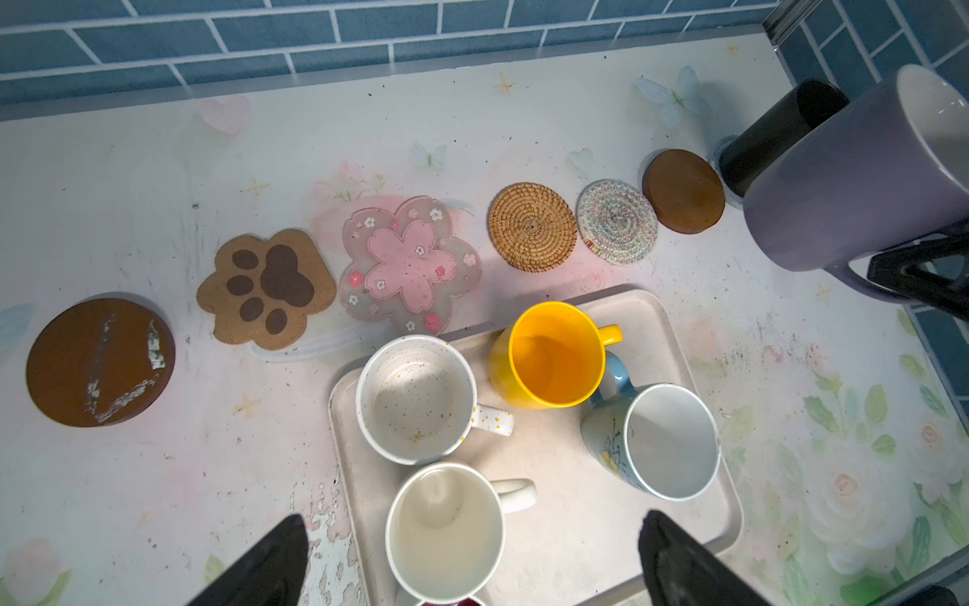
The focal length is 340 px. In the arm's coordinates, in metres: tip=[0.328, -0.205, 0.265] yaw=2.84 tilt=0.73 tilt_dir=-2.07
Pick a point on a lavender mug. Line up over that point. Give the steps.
Lavender mug: pixel (838, 179)
Spot straight below the gripper: (438, 451)
Offset right in the picture ≈ 0.225 m
Offset up in the picture ≈ 0.150 m
Picture right, in the arm's axes = (cos(yaw), sin(yaw)) = (cos(2.84), sin(2.84)) = (-0.955, 0.297)
Picture up, in the arm's axes = (-sin(yaw), cos(yaw)) = (-0.297, -0.955)
Move = offset right × picture right + offset up × picture up = 0.225 × (-0.955, 0.297) + 0.150 × (-0.297, -0.955) = (-0.259, -0.076) m
New position = tip + move = (0.328, -0.205) + (-0.259, -0.076) = (0.069, -0.281) m
Distance to move = √((-0.259)² + (-0.076)²) = 0.270 m
Lined up already (within 0.02 m)? 0.270 ≥ 0.02, so no
